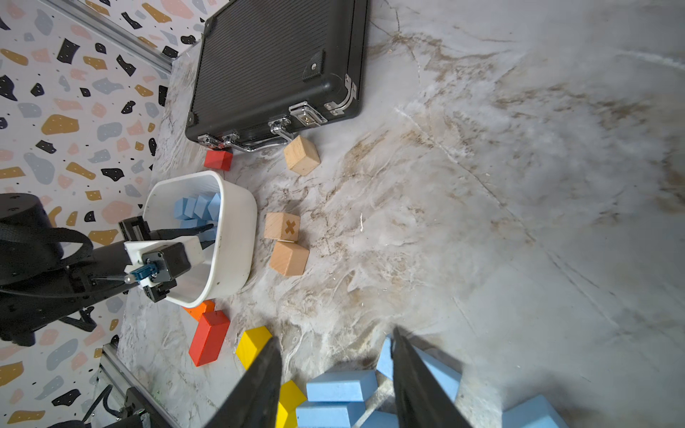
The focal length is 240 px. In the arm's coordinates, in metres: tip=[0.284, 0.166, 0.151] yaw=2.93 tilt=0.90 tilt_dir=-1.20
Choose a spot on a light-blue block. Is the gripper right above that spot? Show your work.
Light-blue block: at (533, 413)
Where the gripper would land: (430, 311)
Offset right in the image ≈ 0.061 m
Offset up in the image ≈ -0.048 m
Image right, in the arm's axes = (cos(yaw), sin(yaw)) = (cos(2.93), sin(2.93)) = (-0.978, 0.210)
Image up, in the arm's axes = (-sin(yaw), cos(yaw)) = (-0.210, -0.978)
Move = offset right * image right + offset up * image up = 0.061 * (-0.978, 0.210) + (-0.048) * (-0.210, -0.978) = (-0.050, 0.060) m
New position = tip + move = (0.284, 0.166) + (-0.050, 0.060) = (0.234, 0.226) m
Distance to move = sqrt((-0.050)^2 + 0.060^2) = 0.078 m
Lined up (within 0.02 m)? 0.078 >= 0.02, so no
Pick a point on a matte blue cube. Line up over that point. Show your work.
Matte blue cube: at (336, 385)
Where the gripper would land: (430, 311)
Offset right in the image ≈ -0.077 m
Offset up in the image ≈ -0.061 m
Image right, in the arm's axes = (cos(yaw), sin(yaw)) = (cos(2.93), sin(2.93)) = (-0.978, 0.210)
Image up, in the arm's axes = (-sin(yaw), cos(yaw)) = (-0.210, -0.978)
Move = offset right * image right + offset up * image up = -0.077 * (-0.978, 0.210) + (-0.061) * (-0.210, -0.978) = (0.088, 0.043) m
New position = tip + move = (0.284, 0.166) + (0.088, 0.043) = (0.372, 0.209) m
Distance to move = sqrt(0.088^2 + 0.043^2) = 0.098 m
Lined up before the move (within 0.02 m)? 0.098 >= 0.02, so no
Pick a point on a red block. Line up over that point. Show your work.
Red block: at (212, 326)
Where the gripper would land: (430, 311)
Offset right in the image ≈ -0.280 m
Offset up in the image ≈ -0.036 m
Image right, in the arm's axes = (cos(yaw), sin(yaw)) = (cos(2.93), sin(2.93)) = (-0.978, 0.210)
Image up, in the arm's axes = (-sin(yaw), cos(yaw)) = (-0.210, -0.978)
Move = offset right * image right + offset up * image up = -0.280 * (-0.978, 0.210) + (-0.036) * (-0.210, -0.978) = (0.281, -0.024) m
New position = tip + move = (0.284, 0.166) + (0.281, -0.024) = (0.565, 0.142) m
Distance to move = sqrt(0.281^2 + (-0.024)^2) = 0.282 m
Lined up before the move (within 0.02 m)? 0.282 >= 0.02, so no
